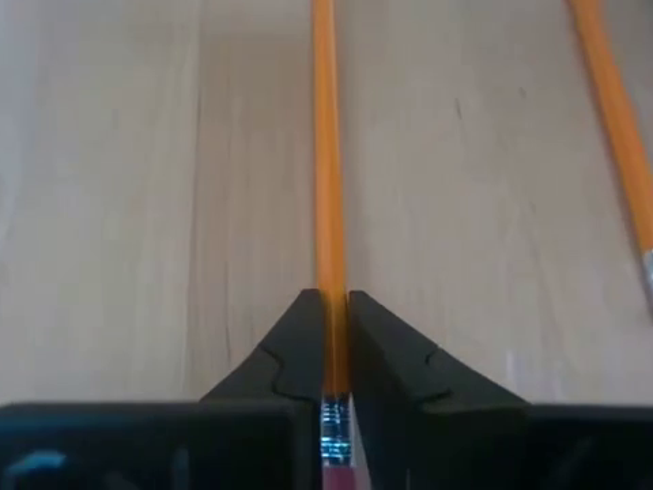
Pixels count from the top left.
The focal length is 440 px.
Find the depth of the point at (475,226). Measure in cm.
Maybe 11.9 cm.
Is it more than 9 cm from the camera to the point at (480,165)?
yep
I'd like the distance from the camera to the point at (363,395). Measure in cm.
8.6 cm or so.
